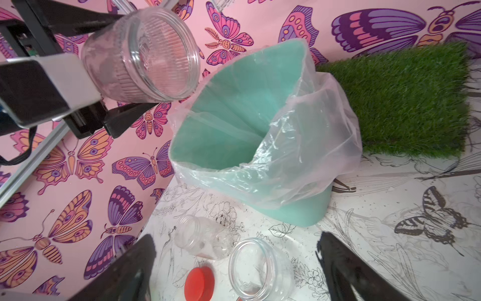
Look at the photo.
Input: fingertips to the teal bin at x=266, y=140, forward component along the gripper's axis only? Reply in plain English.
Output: I'd say 79 millimetres.
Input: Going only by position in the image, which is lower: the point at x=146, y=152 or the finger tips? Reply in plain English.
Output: In the image, the finger tips appear lower than the point at x=146, y=152.
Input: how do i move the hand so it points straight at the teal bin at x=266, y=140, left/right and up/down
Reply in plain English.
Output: It needs 26 millimetres to the right and 24 millimetres up.
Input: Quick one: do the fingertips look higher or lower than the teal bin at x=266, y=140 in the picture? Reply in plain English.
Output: In the picture, the fingertips appear lower than the teal bin at x=266, y=140.
